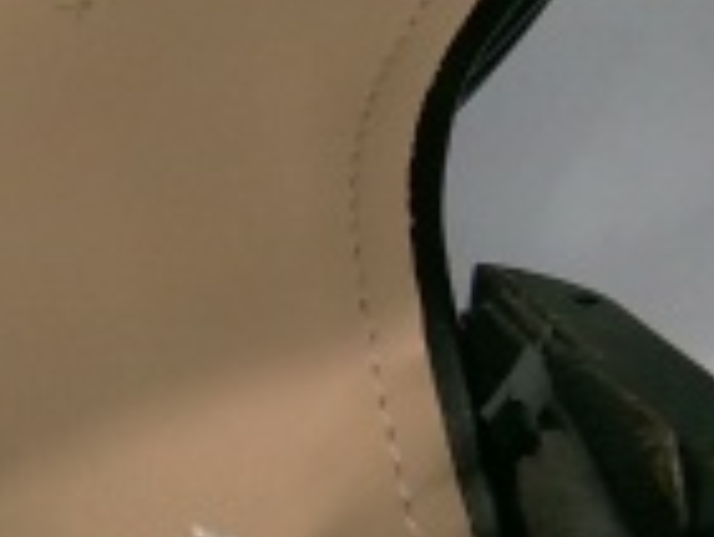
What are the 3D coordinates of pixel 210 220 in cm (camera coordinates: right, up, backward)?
(-1.2, 0.4, -8.7)

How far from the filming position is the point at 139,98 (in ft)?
0.30

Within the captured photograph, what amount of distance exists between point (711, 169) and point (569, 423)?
83mm

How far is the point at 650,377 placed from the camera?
83mm

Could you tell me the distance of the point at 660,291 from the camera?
153 millimetres

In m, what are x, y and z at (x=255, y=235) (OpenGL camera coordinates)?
(-0.008, 0.003, -0.087)

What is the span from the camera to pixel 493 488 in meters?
0.08

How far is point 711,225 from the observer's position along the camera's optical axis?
158mm

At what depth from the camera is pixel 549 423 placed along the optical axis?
8.8 cm

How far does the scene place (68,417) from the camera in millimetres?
77

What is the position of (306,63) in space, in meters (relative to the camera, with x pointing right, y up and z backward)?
(-0.005, 0.018, -0.096)

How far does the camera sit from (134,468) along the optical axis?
7.6 centimetres

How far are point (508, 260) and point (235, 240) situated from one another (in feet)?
0.22

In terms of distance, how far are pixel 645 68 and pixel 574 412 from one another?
0.287 feet

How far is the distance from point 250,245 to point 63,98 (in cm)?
2.1

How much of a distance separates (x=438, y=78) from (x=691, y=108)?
0.07 m

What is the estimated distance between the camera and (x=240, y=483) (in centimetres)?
7.7
